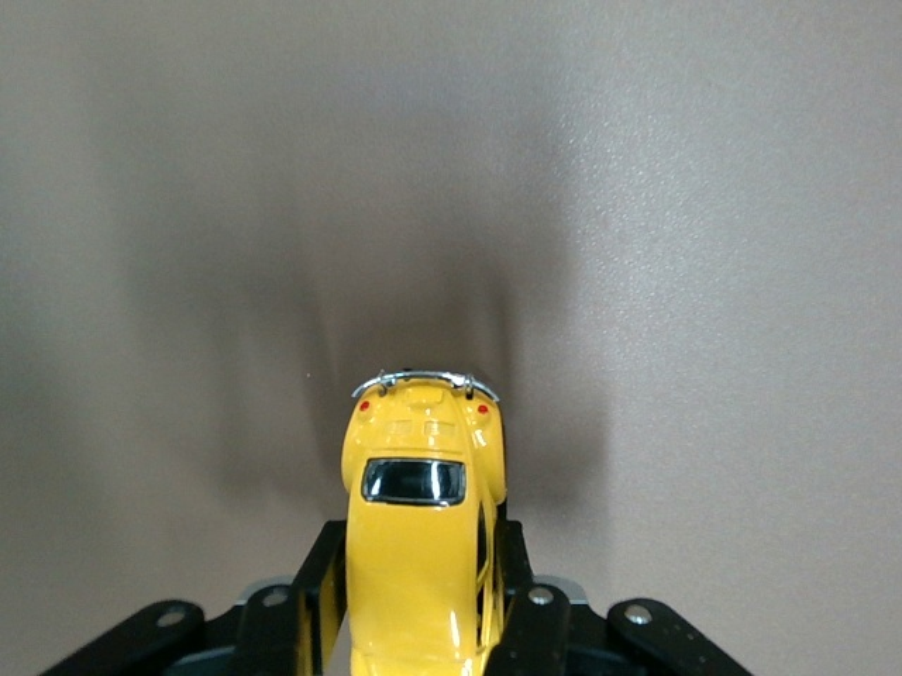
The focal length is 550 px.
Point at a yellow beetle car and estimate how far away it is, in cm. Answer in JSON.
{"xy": [416, 466], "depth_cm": 13.6}
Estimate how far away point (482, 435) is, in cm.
14.3
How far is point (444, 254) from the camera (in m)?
0.15
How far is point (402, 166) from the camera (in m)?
0.15
